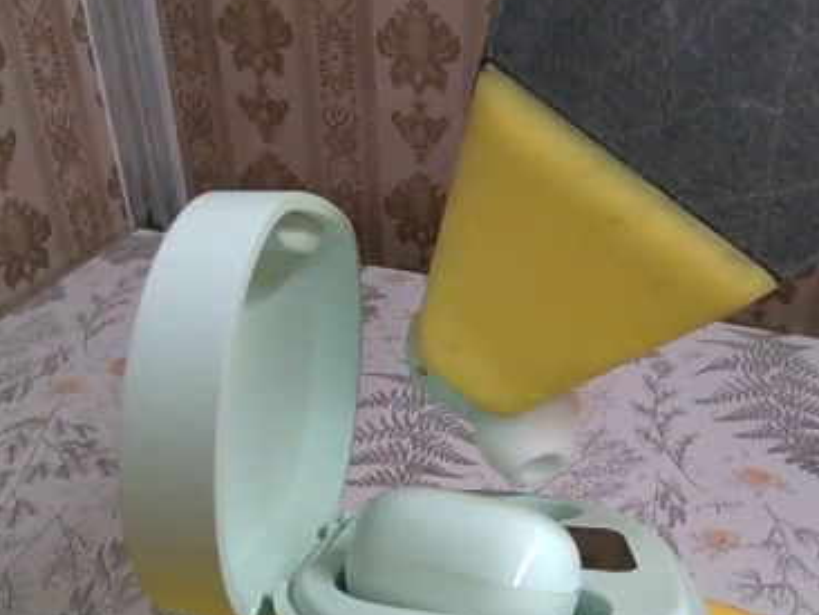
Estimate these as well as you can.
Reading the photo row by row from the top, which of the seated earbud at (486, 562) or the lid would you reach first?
the lid
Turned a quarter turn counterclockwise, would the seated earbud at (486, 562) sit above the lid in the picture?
yes
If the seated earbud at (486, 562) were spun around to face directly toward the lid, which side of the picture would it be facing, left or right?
left
